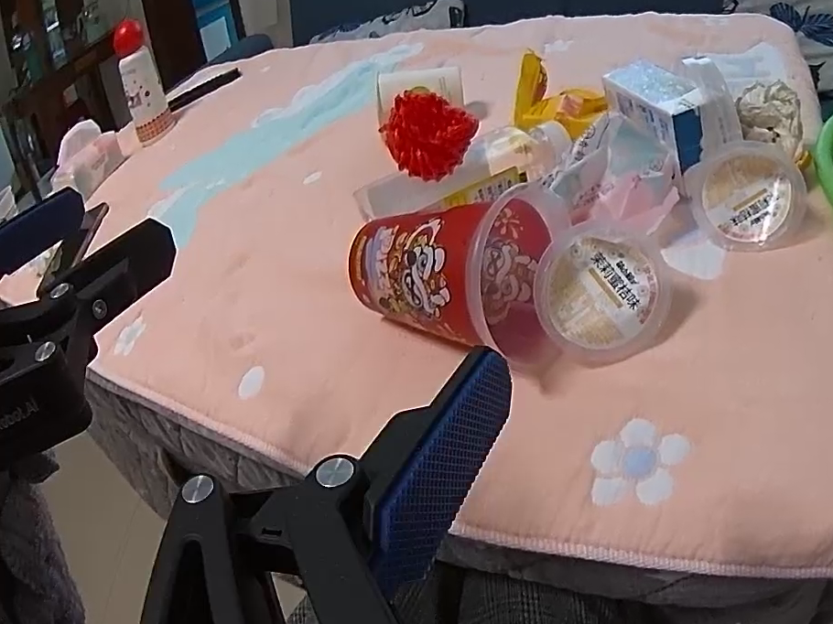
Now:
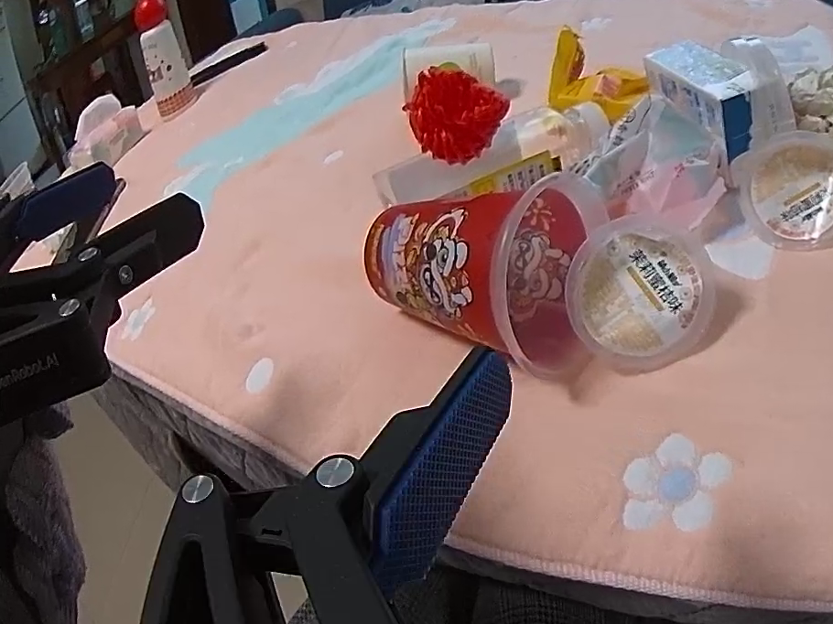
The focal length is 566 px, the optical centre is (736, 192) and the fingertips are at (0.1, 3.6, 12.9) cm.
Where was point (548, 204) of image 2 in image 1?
[516, 213]
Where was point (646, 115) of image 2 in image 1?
[605, 131]
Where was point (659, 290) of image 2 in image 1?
[618, 288]
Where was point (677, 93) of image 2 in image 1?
[633, 110]
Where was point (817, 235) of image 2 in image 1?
[765, 237]
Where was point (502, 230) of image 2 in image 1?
[474, 236]
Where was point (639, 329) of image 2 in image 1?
[601, 324]
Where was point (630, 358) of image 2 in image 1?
[594, 351]
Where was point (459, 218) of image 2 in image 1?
[435, 227]
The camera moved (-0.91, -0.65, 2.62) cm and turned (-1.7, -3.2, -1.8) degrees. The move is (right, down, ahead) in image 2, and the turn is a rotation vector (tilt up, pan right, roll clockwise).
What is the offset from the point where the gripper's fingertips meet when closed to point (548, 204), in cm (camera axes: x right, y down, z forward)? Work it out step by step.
Match in image 1: (516, 213)
Lens distortion: small
Without the rotation = (516, 213) rotated by (1.7, 3.2, 1.8) degrees = (551, 190)
Disparity in y = 190 − 204 = -14 px
Pixels from centre = 190 − 192 = -2 px
Depth = (focal length × move down − pixels from centre × move ahead) / disparity = (566 × (-0.65) − (-2) × 2.62) / (-14) = (-367.9 − (-5.24)) / (-14) = -362.66 / (-14) = 25.9 cm
Right of the camera ≈ -9.0 cm
Down from the camera ≈ 0.6 cm
From the fingertips = (right, down, depth) − fingertips = (-9.0, 0.6, 25.9) − (0.1, 3.6, 12.9) = (-9.1, -3.0, 13.0) cm
Would the fingertips close on that exact spot? no
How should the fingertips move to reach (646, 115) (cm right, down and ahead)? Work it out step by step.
Match in image 1: (605, 131)
Lens distortion: small
Without the rotation = (605, 131) rotated by (1.7, 3.2, 1.8) degrees = (640, 111)
Disparity in x = 640 − 646 = -6 px, too small to triangulate
Depth by eye ≈ 35.2 cm
Right of the camera ≈ -5.7 cm
Down from the camera ≈ -4.9 cm
From the fingertips = (right, down, depth) − fingertips = (-5.7, -4.9, 35.2) − (0.1, 3.6, 12.9) = (-5.8, -8.5, 22.3) cm
Would the fingertips close on that exact spot? no
